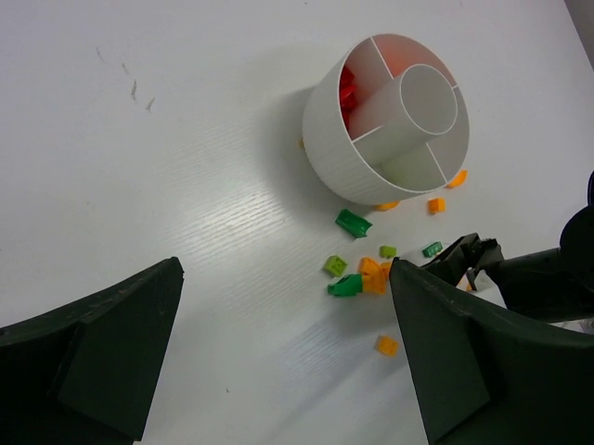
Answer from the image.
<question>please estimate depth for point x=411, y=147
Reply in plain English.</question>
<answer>I'd estimate 325 mm.</answer>
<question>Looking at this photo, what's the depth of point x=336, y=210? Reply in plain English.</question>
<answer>384 mm.</answer>
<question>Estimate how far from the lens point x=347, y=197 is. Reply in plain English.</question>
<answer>Roughly 358 mm from the viewpoint.</answer>
